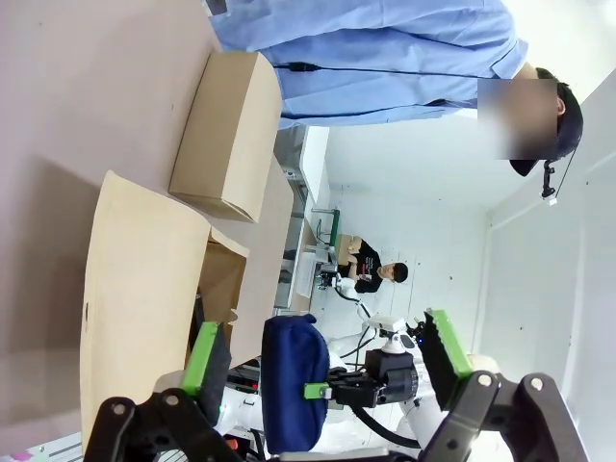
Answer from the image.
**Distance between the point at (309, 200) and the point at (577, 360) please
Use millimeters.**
About 2244 millimeters, straight-line.

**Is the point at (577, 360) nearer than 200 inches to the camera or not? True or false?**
True

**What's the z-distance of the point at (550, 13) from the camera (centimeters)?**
That's 145.2 centimeters.

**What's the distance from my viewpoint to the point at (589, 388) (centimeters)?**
The depth is 163.8 centimeters.

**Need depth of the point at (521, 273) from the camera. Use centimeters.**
Roughly 289.3 centimeters.

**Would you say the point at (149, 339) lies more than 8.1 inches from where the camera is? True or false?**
True

